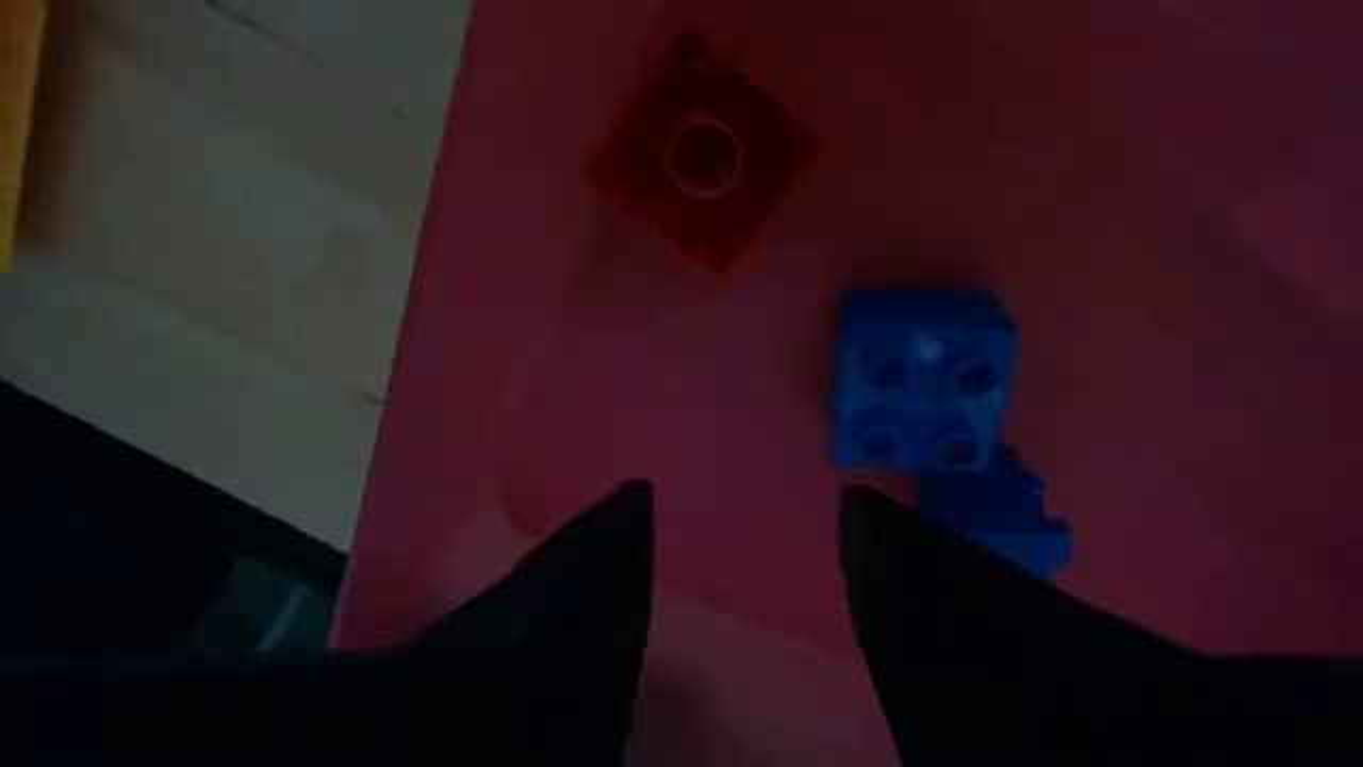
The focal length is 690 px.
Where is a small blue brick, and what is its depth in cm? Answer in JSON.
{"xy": [925, 339], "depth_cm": 12.8}
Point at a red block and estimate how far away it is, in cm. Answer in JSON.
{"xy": [703, 158], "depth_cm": 11.7}
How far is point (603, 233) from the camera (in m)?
0.146
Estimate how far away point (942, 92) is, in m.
0.126
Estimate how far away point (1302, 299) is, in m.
0.137
